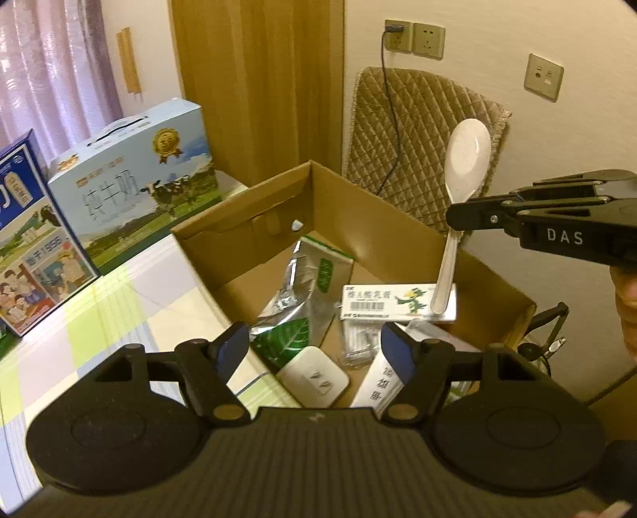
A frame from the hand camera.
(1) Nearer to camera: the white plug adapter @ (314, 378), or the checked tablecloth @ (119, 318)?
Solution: the white plug adapter
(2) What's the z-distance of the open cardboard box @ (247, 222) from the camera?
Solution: approximately 373mm
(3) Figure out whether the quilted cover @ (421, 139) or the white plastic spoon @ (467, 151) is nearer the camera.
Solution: the white plastic spoon
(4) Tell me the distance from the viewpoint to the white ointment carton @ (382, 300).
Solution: approximately 304mm
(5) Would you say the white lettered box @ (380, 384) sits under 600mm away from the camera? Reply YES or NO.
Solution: YES
